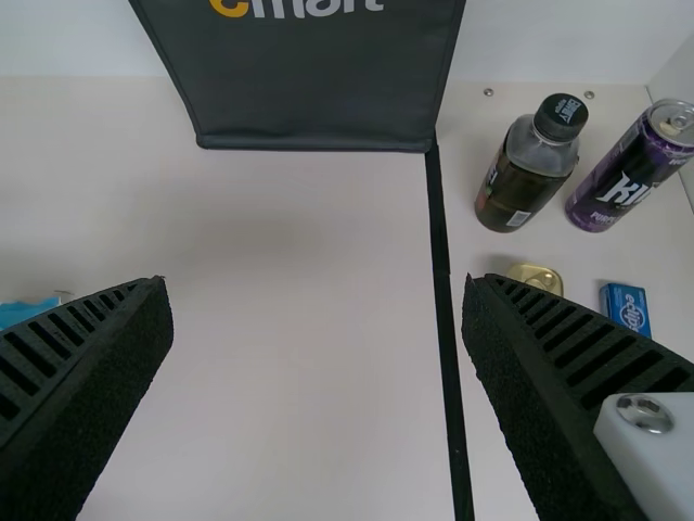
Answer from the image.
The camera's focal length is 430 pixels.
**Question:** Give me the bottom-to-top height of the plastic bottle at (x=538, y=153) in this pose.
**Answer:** approximately 16.7 centimetres

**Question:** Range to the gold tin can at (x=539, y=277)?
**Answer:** approximately 43.4 centimetres

